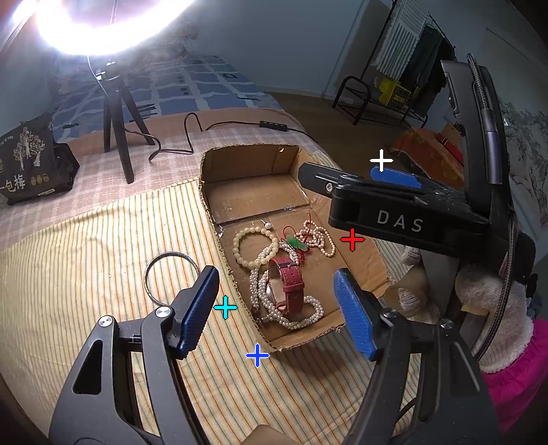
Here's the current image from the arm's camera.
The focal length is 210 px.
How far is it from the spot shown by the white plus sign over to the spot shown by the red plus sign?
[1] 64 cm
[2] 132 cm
2
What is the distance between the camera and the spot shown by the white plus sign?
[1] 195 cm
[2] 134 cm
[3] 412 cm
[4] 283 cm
2
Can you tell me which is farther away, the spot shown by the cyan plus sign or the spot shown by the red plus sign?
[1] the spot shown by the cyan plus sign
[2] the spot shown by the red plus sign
2
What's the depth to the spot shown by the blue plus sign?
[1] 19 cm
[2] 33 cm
1
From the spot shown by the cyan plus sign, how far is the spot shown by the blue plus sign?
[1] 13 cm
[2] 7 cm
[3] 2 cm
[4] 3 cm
2
